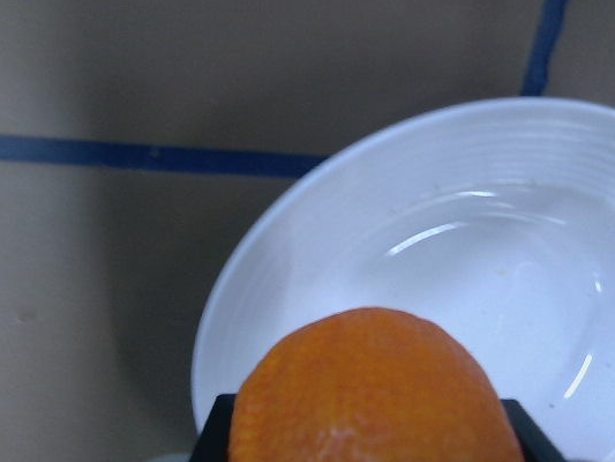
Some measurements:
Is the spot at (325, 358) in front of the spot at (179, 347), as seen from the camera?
Yes

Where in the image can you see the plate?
(497, 253)

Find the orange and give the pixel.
(376, 417)

